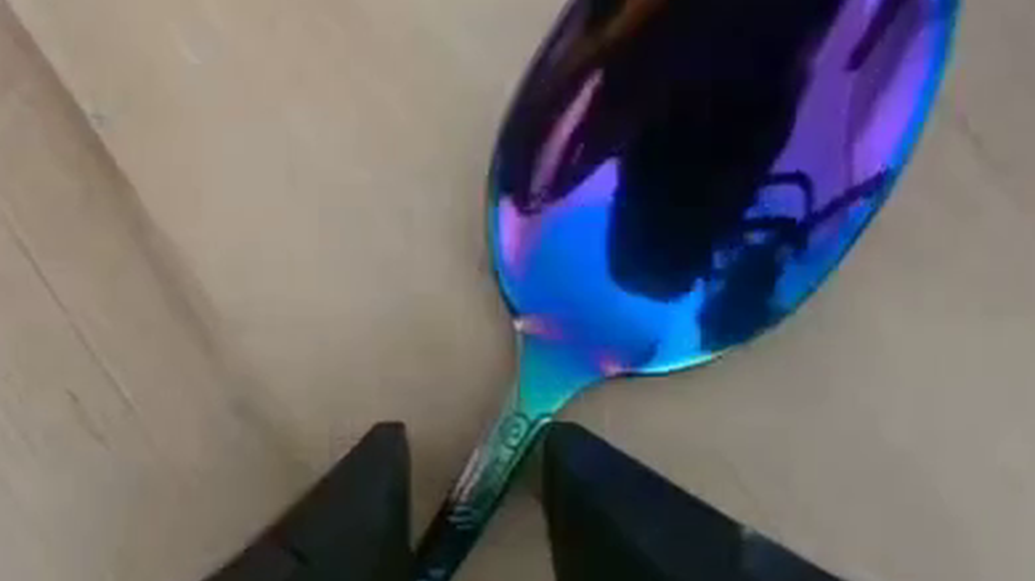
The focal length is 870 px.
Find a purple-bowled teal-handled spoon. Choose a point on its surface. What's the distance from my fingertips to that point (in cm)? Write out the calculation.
Where the fingertips would meet: at (490, 452), depth: about 10.9 cm
Purple-bowled teal-handled spoon: at (723, 99), depth: about 8.7 cm
Ahead = object depth - fingertip depth = 8.7 - 10.9 = -2.2 cm
Right of the fingertips: about 2.1 cm
Down from the fingertips: about -3.9 cm
Distance = sqrt(ahead^2 + right^2 + down^2) = sqrt((-2.2)^2 + 2.1^2 + (-3.9)^2) = 4.9 cm
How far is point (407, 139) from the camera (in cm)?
10.8
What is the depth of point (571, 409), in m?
0.104
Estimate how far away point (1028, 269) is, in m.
0.102
